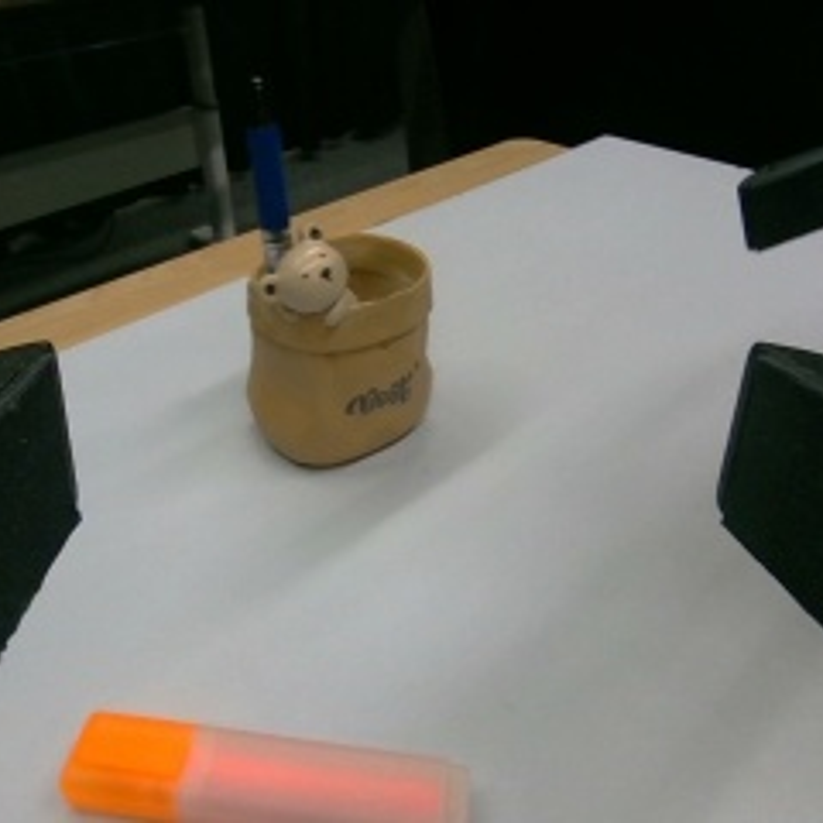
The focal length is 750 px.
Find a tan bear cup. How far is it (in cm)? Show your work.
Location: (341, 378)
Edges: (255, 348), (423, 348)
Size in pixels = 423 - 255 = 168 px
Actual size ~ 7.1 cm
Distance = focal length * actual size / size in pixels = 750 * 7.1 / 168 = 31.7 cm
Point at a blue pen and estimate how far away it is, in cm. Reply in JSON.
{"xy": [265, 135], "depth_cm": 25.9}
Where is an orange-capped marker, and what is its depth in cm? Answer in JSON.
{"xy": [159, 769], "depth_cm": 20.9}
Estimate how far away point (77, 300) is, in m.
0.515
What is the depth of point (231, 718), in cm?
23.7
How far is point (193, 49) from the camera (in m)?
1.711
